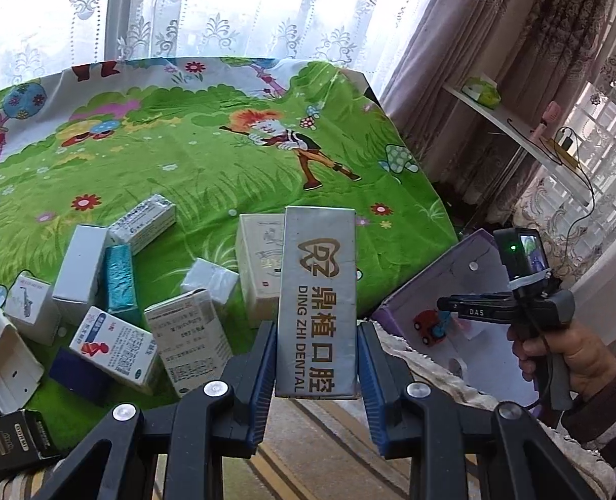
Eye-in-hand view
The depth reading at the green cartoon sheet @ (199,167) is 402 mm.
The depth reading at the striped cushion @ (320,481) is 130 mm.
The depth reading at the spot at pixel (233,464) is 137 mm.
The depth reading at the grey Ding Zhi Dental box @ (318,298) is 117 mm.
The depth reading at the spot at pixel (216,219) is 344 mm.
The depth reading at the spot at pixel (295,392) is 105 mm.
